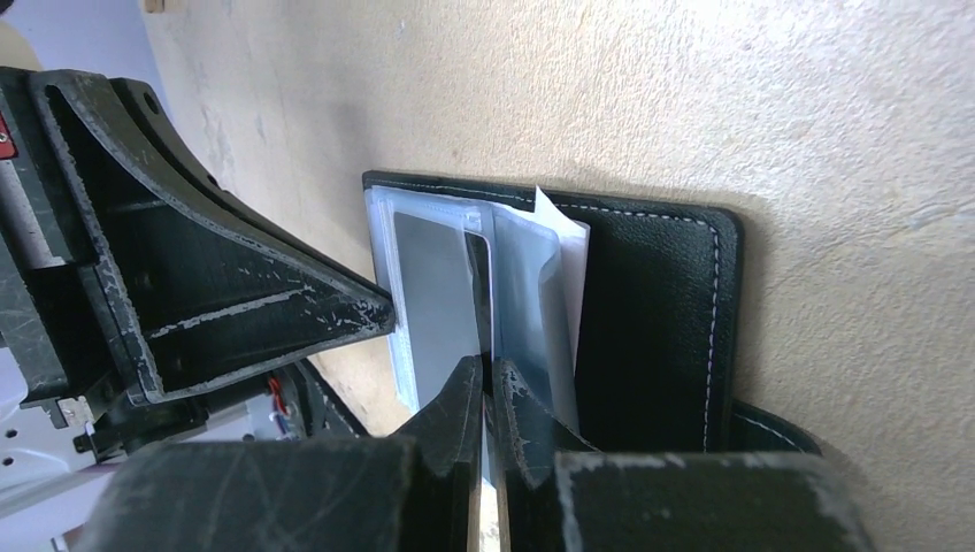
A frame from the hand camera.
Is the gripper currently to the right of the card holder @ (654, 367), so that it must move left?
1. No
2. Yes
1
